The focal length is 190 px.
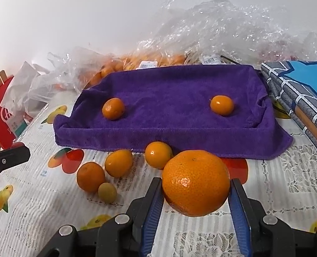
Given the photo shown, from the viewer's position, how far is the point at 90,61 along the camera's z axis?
0.456 m

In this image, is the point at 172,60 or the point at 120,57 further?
the point at 120,57

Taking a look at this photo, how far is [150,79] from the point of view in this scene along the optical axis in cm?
42.2

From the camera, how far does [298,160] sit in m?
0.196

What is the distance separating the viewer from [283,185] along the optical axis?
179 mm

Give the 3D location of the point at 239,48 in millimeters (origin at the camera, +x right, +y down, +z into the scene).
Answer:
(178, -188, 386)

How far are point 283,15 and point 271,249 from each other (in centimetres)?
53.7

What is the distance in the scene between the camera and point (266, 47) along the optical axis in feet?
1.265

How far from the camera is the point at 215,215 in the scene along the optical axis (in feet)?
0.586

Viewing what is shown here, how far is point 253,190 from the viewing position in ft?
0.613

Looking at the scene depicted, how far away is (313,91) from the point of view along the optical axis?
0.239 meters

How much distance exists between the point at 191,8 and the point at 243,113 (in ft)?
1.097

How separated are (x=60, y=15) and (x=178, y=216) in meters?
0.703

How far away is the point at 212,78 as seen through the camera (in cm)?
37.7

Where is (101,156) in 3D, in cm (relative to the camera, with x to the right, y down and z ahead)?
(-8.9, 4.3, 28.8)

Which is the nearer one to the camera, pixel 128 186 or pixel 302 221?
pixel 302 221

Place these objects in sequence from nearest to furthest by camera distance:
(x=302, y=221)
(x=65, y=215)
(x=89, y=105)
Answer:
(x=302, y=221) → (x=65, y=215) → (x=89, y=105)

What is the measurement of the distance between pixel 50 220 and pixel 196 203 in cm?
22.4

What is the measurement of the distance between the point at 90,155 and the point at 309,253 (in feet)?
0.992

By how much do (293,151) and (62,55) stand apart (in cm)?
48.6

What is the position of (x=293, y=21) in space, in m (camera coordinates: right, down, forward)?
(0.341, -0.297, 0.359)

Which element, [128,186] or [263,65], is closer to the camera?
[128,186]

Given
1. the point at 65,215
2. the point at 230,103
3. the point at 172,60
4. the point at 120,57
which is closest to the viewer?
the point at 65,215
